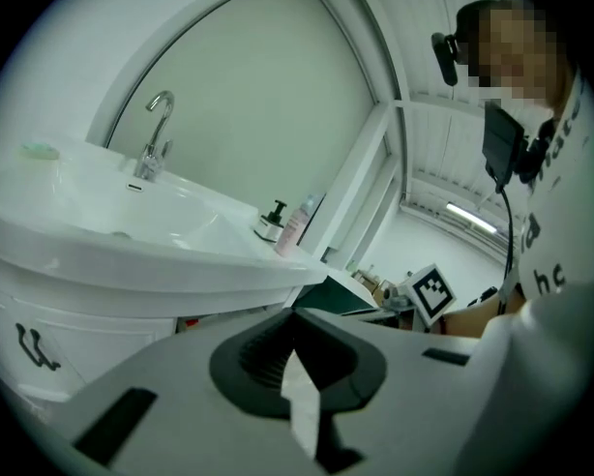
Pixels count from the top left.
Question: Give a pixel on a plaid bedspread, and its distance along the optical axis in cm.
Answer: no plaid bedspread visible

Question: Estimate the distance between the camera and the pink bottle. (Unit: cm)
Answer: around 39.4 centimeters

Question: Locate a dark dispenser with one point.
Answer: x=269, y=223

